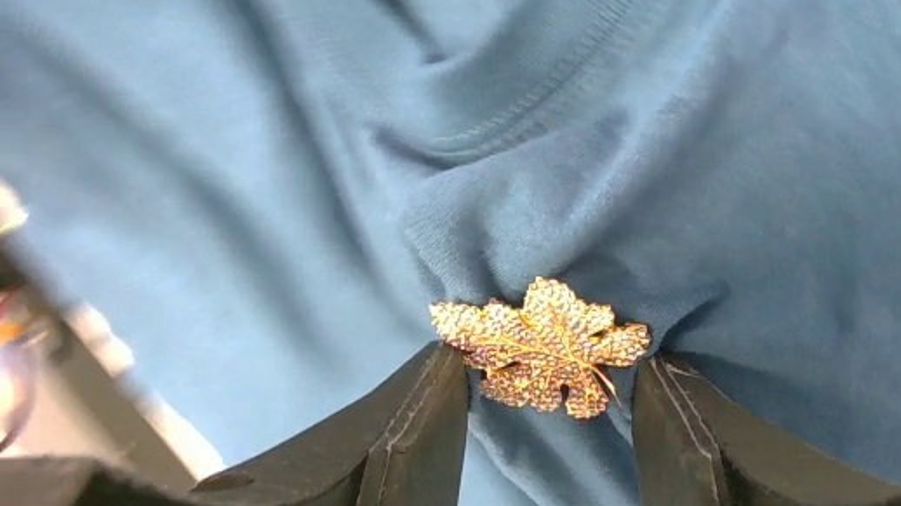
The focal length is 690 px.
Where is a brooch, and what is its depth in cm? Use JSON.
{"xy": [543, 343], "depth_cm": 14.2}
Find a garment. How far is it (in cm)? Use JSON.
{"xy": [800, 162], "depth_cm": 12.5}
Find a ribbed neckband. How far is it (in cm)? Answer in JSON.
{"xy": [574, 14], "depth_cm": 13.4}
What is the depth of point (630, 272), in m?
0.139
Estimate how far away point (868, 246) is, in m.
0.130
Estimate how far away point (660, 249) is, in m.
0.136
